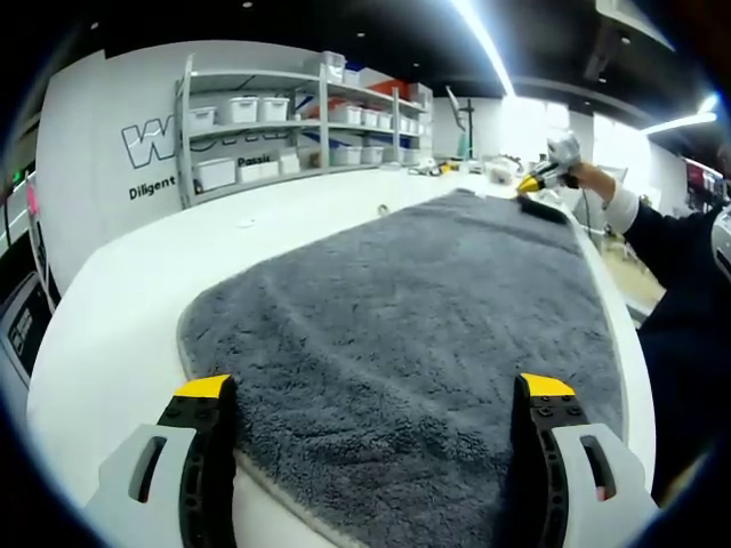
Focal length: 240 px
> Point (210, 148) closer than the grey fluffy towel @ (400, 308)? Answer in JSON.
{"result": false}
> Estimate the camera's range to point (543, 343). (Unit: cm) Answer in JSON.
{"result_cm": 12.6}
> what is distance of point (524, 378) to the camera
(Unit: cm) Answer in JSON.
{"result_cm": 9.8}
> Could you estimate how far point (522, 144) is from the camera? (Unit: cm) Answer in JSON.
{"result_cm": 430.3}
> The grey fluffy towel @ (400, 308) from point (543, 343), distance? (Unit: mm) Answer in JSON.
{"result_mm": 105}
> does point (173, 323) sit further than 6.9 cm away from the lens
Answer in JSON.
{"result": true}
